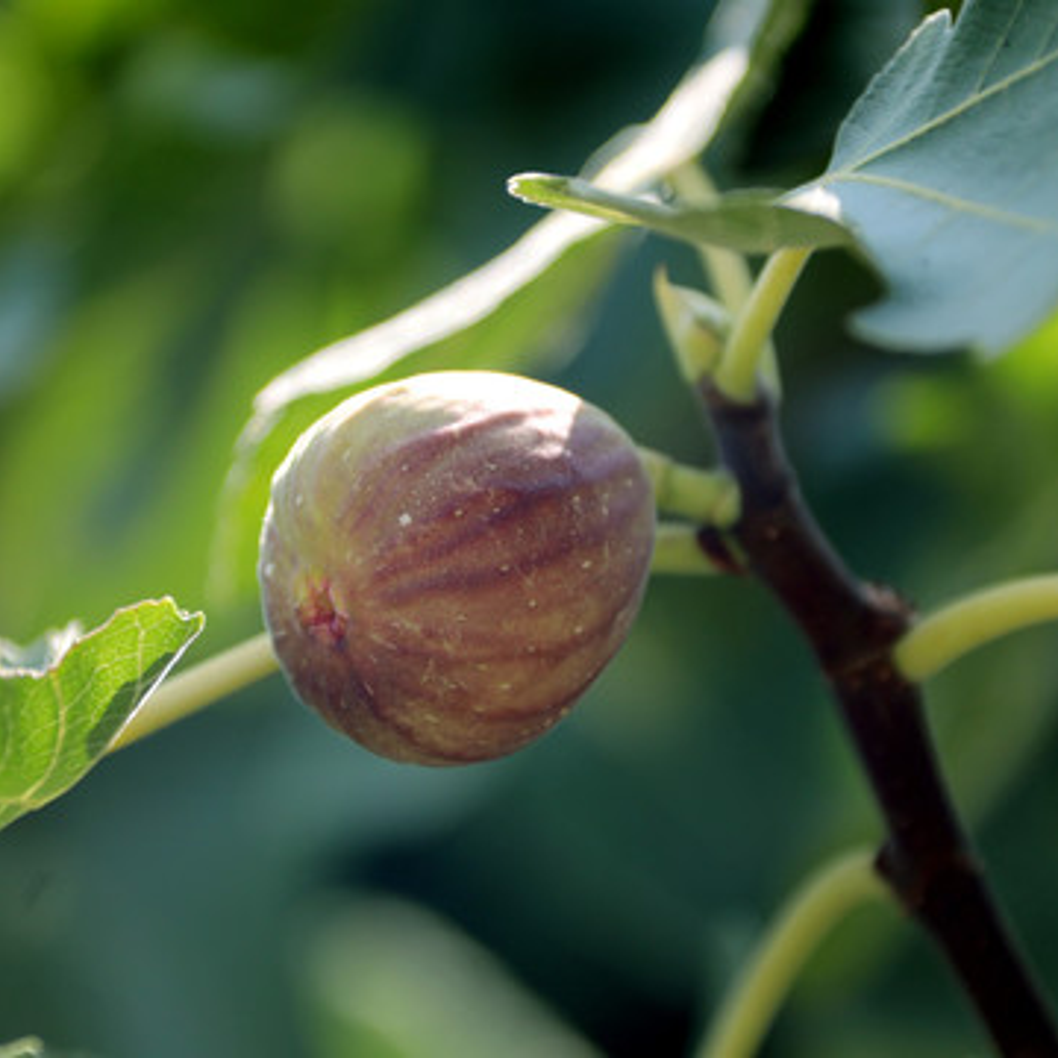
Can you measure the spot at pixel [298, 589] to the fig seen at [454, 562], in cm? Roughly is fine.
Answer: ~2 cm
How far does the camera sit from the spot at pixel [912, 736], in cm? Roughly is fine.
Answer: ~38 cm
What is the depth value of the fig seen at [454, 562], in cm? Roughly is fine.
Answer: ~34 cm
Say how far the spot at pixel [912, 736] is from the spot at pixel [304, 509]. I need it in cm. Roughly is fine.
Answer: ~8 cm
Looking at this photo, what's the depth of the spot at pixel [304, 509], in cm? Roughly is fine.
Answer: ~35 cm
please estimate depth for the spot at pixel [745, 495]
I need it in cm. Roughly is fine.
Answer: ~37 cm
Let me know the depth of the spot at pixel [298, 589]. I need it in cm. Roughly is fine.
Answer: ~35 cm
